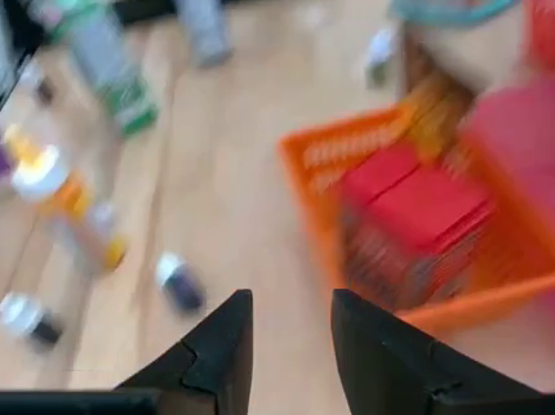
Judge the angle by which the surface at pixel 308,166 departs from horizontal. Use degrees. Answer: ~80 degrees
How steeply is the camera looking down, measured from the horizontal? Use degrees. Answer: ~47 degrees
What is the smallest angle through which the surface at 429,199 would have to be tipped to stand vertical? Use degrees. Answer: ~89 degrees
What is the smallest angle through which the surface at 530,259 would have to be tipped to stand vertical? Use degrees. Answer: ~11 degrees
